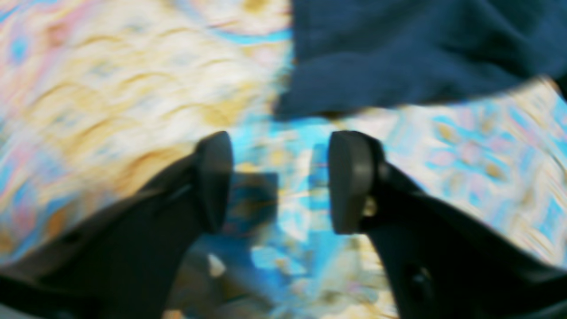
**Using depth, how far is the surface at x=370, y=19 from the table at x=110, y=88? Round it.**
That's roughly 15cm.

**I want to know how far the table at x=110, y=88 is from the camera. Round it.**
13cm from the camera.

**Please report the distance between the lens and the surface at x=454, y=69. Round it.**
Its depth is about 16cm.

